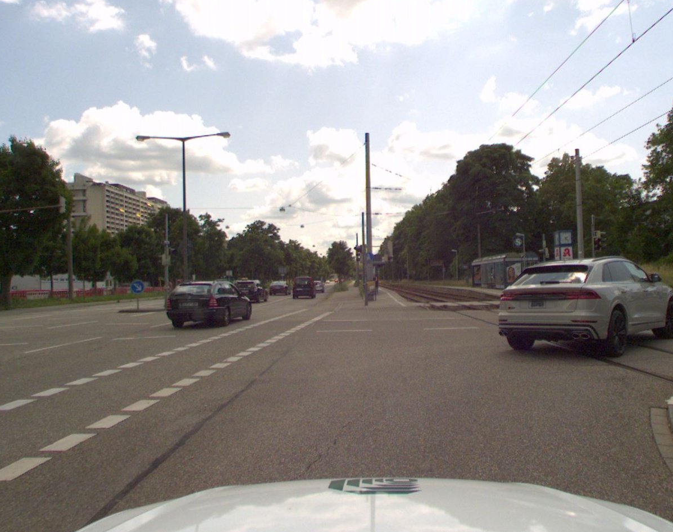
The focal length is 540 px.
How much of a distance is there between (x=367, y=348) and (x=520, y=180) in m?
70.7

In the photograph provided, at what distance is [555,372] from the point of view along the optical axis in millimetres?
7638

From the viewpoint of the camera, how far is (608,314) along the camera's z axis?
855 cm

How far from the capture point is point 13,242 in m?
38.6

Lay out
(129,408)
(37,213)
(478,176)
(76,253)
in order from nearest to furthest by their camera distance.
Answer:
(129,408), (37,213), (76,253), (478,176)

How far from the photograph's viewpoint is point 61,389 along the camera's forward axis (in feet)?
25.0

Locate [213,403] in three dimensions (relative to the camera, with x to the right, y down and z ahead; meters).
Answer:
(-1.44, 1.62, 6.57)

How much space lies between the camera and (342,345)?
1151 centimetres

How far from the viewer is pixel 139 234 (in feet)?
263

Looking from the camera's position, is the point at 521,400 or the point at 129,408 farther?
the point at 129,408

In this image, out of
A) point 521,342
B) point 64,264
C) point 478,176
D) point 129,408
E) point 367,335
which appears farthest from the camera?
point 478,176

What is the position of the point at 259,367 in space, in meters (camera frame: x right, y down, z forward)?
(-1.25, 1.67, 9.15)

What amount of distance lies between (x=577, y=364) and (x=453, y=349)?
2693 mm

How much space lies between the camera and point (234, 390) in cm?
728

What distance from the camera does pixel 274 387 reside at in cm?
731

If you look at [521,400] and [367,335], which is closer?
[521,400]

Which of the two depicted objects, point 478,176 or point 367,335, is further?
point 478,176

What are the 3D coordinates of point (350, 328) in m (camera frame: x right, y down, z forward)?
(0.45, 1.77, 15.53)

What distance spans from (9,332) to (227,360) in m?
10.1

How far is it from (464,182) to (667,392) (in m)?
68.8

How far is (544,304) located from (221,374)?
530 cm

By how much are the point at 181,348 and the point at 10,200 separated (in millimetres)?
39510

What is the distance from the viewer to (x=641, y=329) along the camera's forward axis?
31.4 feet
